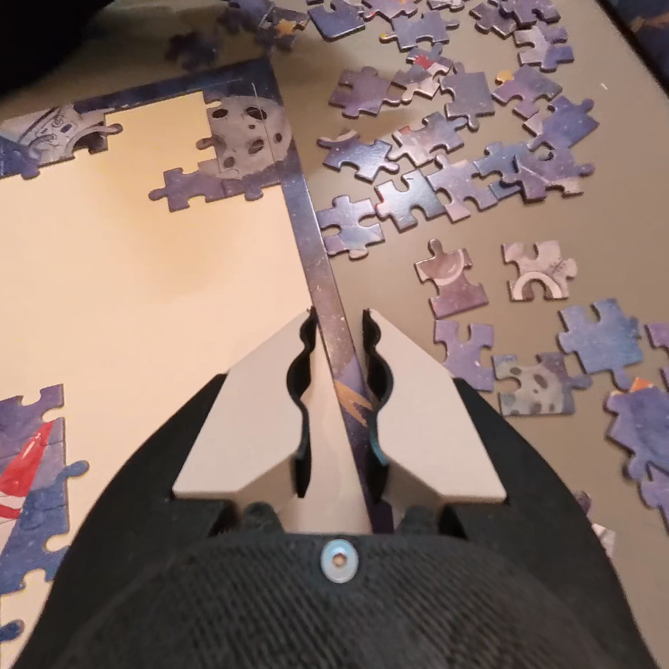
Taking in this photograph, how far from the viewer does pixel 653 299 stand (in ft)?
0.489

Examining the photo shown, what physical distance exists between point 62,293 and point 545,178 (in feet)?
0.864

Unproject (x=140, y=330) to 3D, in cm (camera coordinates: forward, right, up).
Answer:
(16.3, -9.7, 0.2)

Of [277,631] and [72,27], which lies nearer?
[277,631]

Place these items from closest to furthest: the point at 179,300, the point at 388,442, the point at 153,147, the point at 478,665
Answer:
the point at 478,665 < the point at 388,442 < the point at 179,300 < the point at 153,147

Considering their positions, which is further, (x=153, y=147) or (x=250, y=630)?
(x=153, y=147)

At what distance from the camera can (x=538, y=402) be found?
0.139m

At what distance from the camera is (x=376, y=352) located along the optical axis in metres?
0.104

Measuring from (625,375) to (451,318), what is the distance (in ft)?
0.262

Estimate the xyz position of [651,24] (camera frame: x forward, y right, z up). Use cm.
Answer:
(18.2, 18.2, 17.7)

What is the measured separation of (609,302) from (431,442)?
0.139 m

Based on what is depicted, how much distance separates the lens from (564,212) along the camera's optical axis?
16.5 centimetres

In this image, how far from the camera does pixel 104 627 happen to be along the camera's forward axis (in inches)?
1.69

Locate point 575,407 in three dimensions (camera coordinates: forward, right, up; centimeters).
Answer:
(13.8, 10.7, -3.3)

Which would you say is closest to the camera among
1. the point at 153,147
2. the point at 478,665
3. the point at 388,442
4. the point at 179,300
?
the point at 478,665

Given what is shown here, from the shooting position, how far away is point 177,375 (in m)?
0.155

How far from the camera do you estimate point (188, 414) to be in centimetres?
8.1

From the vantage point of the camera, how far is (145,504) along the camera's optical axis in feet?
0.201

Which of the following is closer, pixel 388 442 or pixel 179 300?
pixel 388 442

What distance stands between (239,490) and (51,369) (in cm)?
15.5

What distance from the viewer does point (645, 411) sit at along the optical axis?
0.135 meters

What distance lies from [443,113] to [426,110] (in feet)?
0.034

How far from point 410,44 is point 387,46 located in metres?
0.015
